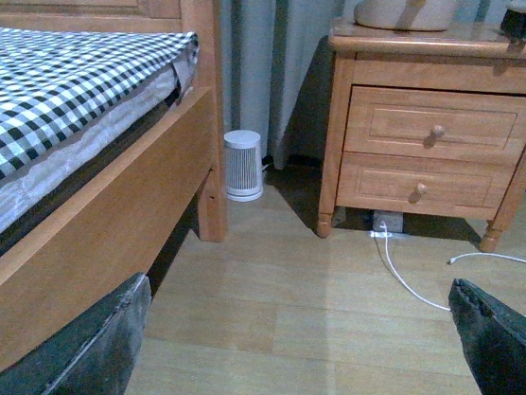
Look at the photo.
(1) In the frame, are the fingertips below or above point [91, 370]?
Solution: Above.
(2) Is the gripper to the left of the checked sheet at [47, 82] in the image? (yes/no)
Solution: No.
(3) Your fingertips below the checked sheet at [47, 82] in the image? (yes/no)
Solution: Yes.
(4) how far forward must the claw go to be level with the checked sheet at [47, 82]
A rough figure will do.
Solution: 0.30 metres.
